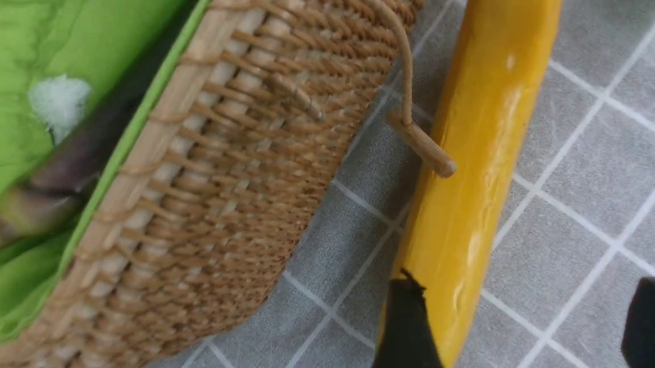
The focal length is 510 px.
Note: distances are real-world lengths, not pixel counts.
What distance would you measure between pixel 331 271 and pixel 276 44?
129 mm

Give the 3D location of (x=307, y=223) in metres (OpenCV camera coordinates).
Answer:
(-0.009, 0.018, 0.233)

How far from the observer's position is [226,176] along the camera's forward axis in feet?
0.470

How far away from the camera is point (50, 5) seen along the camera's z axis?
26.0 centimetres

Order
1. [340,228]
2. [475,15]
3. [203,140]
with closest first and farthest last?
[203,140], [475,15], [340,228]

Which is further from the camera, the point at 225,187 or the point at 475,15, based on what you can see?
the point at 475,15

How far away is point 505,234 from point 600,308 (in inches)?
1.83

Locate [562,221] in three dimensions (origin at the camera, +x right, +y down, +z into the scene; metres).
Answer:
(0.098, 0.015, 0.214)

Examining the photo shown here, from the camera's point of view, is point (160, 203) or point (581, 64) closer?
point (160, 203)

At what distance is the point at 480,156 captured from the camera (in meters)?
0.193

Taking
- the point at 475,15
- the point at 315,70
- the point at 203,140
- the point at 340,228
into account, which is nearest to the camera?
the point at 203,140

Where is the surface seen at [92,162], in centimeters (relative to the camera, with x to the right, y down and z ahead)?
(-9.7, -0.9, 21.1)

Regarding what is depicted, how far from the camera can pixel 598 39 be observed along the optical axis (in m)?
0.217

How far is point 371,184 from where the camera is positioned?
0.232m

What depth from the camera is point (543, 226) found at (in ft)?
0.706

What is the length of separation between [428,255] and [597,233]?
0.074 metres

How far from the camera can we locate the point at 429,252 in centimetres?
19.4

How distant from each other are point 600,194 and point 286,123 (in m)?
0.137

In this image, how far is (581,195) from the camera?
21.3 cm

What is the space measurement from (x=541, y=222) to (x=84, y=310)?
0.574 ft

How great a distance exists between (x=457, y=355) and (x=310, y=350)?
6.9 cm

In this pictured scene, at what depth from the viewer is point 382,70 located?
0.214m
